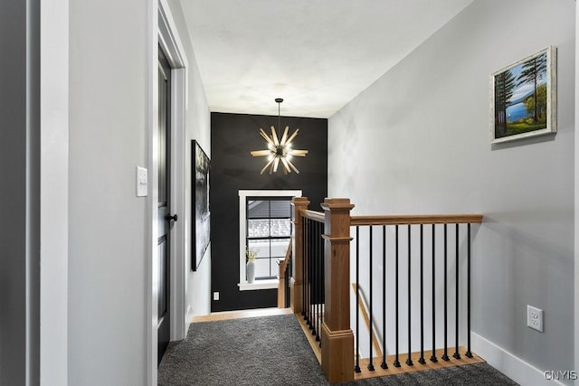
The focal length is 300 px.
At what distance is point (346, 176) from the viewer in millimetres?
4855

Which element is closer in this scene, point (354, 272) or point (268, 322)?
point (268, 322)

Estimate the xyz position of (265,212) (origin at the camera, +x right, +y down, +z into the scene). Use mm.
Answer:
(-450, 373, 5703)

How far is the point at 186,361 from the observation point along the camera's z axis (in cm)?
194

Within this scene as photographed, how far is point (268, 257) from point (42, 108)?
5304 millimetres

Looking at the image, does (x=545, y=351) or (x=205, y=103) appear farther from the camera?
(x=205, y=103)

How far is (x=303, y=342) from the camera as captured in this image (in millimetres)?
2184

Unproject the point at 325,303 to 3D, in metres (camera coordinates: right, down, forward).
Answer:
(0.22, 0.69, 1.89)

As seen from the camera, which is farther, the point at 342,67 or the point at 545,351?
the point at 342,67

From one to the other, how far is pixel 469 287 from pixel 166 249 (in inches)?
86.3

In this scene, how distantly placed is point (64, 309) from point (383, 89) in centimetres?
368

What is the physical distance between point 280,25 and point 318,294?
7.44 ft

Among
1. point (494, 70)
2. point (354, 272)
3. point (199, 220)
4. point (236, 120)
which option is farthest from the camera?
point (236, 120)

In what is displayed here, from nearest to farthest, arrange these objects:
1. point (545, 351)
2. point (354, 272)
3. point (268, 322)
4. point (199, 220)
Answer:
point (545, 351)
point (268, 322)
point (199, 220)
point (354, 272)

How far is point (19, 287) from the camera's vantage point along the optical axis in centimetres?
57

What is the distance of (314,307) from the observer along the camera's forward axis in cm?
242

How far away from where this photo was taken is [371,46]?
2.95 m

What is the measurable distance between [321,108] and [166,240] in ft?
12.1

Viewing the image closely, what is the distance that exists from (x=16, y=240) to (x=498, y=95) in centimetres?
248

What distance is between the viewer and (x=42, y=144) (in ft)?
1.93

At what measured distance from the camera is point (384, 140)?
361cm

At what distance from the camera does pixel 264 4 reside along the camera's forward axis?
232 centimetres

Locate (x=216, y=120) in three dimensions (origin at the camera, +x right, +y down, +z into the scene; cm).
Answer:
(-128, -127, 535)
